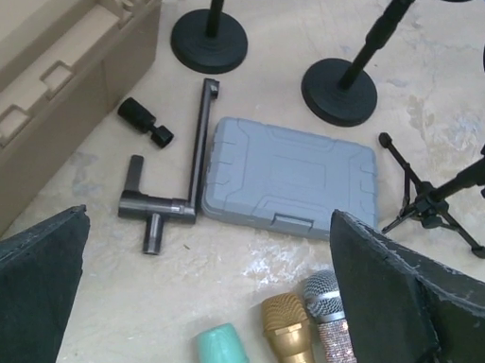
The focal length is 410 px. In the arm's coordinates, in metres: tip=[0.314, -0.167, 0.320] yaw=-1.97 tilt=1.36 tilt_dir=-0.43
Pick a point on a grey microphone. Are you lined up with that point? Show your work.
Grey microphone: pixel (320, 290)
Going straight down, the gripper lands at: (175, 321)
Gap right in the picture: about 0.142 m
Gap up in the picture: about 0.028 m
Picture right, in the arm's axes = (cos(yaw), sin(yaw)) = (cos(-1.97), sin(-1.97)) = (-0.389, -0.921)
Picture up, in the arm's axes = (-sin(yaw), cos(yaw)) = (0.921, -0.389)
Move = gap right * picture right + gap up * picture up = 0.142 * (-0.389, -0.921) + 0.028 * (0.921, -0.389) = (-0.029, -0.142) m
New position = tip + move = (0.314, -0.167) + (-0.029, -0.142) = (0.285, -0.309) m
Distance to move = sqrt((-0.029)^2 + (-0.142)^2) = 0.145 m
Lined up (within 0.02 m)? 0.145 >= 0.02, so no
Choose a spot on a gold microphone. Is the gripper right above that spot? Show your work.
Gold microphone: pixel (287, 333)
Going straight down, the gripper lands at: (175, 321)
Gap right in the picture: about 0.105 m
Gap up in the picture: about -0.013 m
Picture right, in the arm's axes = (cos(yaw), sin(yaw)) = (cos(-1.97), sin(-1.97)) = (-0.389, -0.921)
Picture up, in the arm's axes = (-sin(yaw), cos(yaw)) = (0.921, -0.389)
Move = gap right * picture right + gap up * picture up = 0.105 * (-0.389, -0.921) + (-0.013) * (0.921, -0.389) = (-0.053, -0.092) m
New position = tip + move = (0.314, -0.167) + (-0.053, -0.092) = (0.261, -0.259) m
Distance to move = sqrt((-0.053)^2 + (-0.092)^2) = 0.106 m
Lined up (within 0.02 m)? 0.106 >= 0.02, so no
